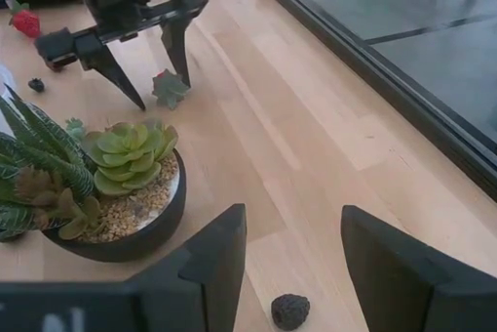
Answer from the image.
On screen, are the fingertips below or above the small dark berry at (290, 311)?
above
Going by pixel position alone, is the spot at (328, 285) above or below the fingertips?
below
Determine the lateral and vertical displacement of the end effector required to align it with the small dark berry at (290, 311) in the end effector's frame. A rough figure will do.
1 cm right, then 10 cm down
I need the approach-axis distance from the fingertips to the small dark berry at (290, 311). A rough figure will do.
7 cm
